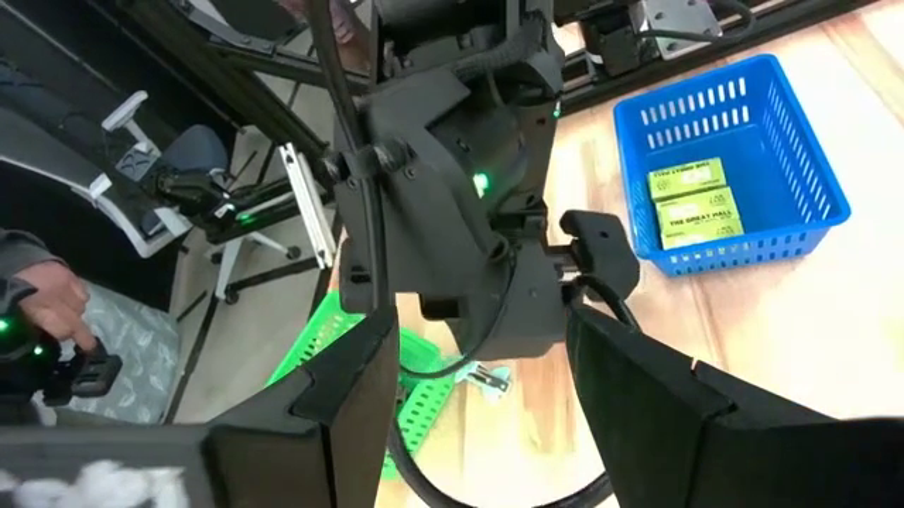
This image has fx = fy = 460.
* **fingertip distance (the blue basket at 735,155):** 0.34 m
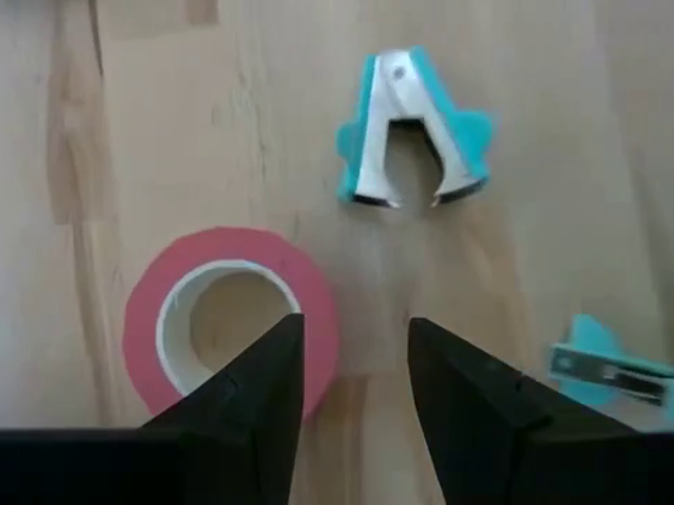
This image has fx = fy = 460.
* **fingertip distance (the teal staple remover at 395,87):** 0.08 m
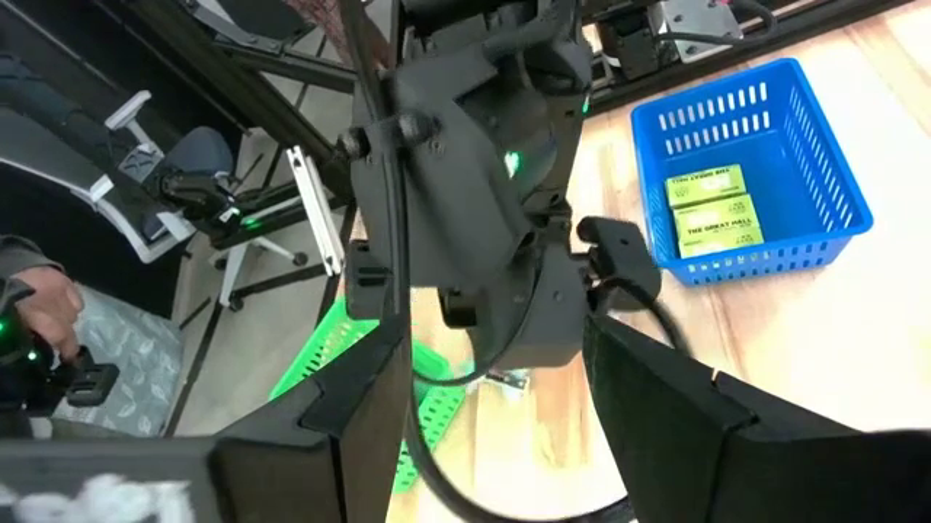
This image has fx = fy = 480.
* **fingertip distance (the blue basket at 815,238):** 0.25 m
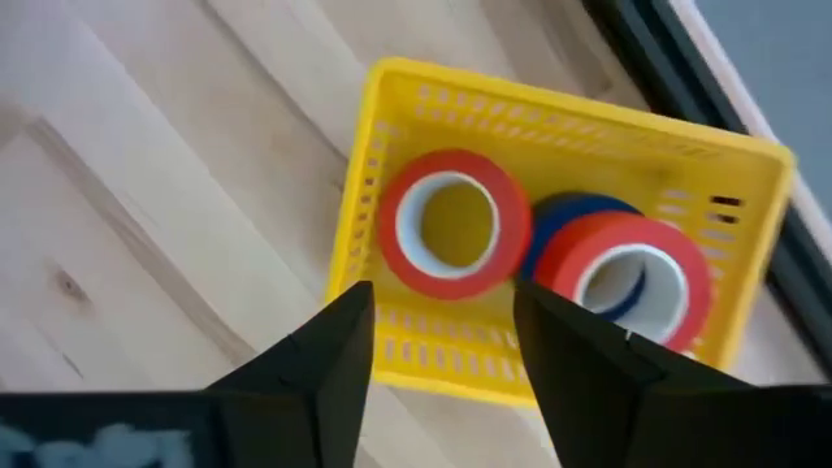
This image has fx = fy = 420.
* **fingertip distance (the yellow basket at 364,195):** 0.07 m
